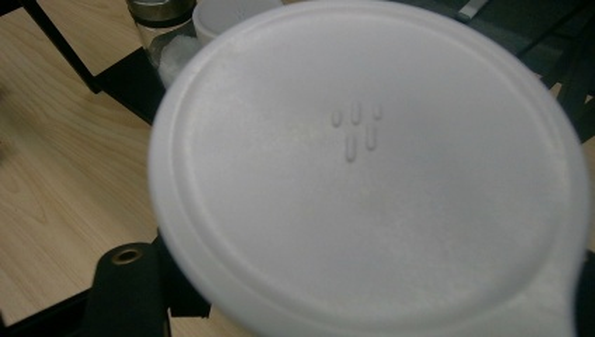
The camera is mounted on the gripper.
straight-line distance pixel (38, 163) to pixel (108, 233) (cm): 11.5
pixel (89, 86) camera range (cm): 33.6
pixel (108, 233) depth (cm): 26.4
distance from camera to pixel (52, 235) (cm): 26.2
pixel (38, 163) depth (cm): 29.7
